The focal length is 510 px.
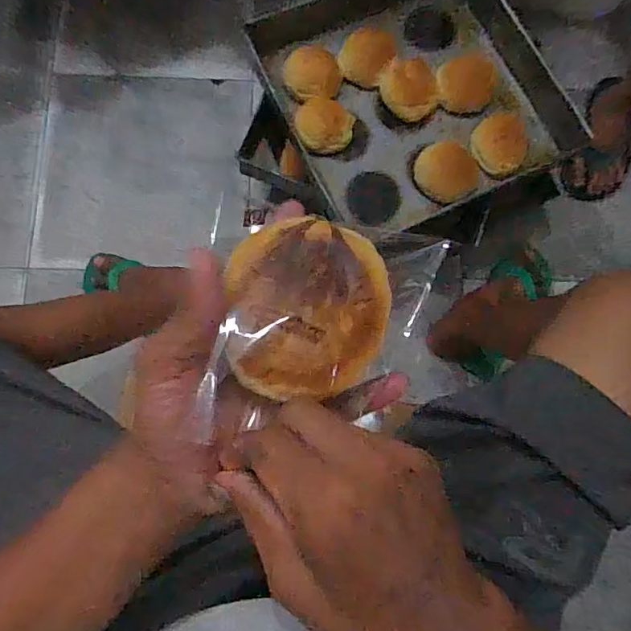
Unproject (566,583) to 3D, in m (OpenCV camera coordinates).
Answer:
(0.186, 0.199, 0.399)

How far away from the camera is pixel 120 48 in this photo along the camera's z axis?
103.4cm

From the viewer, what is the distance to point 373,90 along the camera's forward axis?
86.3 cm

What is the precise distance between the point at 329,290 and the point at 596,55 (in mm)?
1116

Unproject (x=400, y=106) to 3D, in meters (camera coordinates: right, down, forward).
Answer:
(0.142, -0.353, 0.858)

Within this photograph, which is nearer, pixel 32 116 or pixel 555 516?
pixel 555 516

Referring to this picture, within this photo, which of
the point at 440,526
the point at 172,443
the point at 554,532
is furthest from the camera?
the point at 554,532

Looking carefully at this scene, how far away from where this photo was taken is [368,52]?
0.863 metres

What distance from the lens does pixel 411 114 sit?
2.836 ft

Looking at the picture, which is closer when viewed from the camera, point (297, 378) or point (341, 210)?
point (297, 378)

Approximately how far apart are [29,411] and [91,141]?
64.8cm

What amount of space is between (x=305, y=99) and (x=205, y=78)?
337mm

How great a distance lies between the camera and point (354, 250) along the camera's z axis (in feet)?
0.876

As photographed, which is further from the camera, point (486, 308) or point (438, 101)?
point (486, 308)

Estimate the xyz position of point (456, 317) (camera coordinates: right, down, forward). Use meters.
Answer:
(0.258, 0.003, 0.962)

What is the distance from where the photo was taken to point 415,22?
2.921ft

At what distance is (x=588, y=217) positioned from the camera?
3.424 feet

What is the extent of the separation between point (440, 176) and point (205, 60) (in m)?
0.582

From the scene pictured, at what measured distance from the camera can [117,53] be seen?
40.52 inches

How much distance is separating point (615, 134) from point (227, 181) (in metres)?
0.792

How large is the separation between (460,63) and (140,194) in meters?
0.628

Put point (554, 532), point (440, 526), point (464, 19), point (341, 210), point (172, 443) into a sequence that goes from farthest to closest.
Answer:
point (464, 19), point (341, 210), point (554, 532), point (172, 443), point (440, 526)

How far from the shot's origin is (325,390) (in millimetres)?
268
